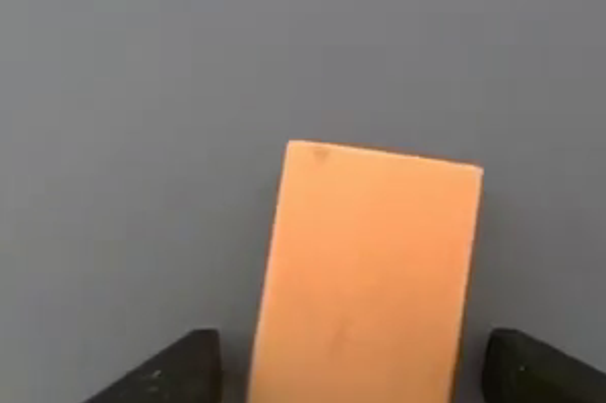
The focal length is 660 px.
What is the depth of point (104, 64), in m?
0.111
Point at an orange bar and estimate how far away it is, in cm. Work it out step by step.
Pixel: (354, 357)
Opposite edges: (255, 343), (454, 373)
Size in pixels = √((454 - 255)² + (373 - 343)²) = 201 px
True size ≈ 2.7 cm
Distance = focal length × true size / size in pixels = 660 × 2.7 / 201 = 8.9 cm
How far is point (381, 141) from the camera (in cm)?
10.8
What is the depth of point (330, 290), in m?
0.091
